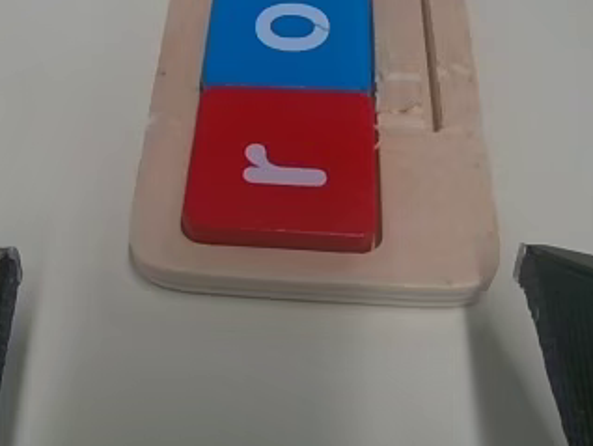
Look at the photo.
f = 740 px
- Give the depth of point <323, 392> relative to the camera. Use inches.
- 4.4 in.
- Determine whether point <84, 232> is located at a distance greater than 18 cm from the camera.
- no
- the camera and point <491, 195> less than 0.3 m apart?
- yes
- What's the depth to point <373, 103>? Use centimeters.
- About 13.0 cm.
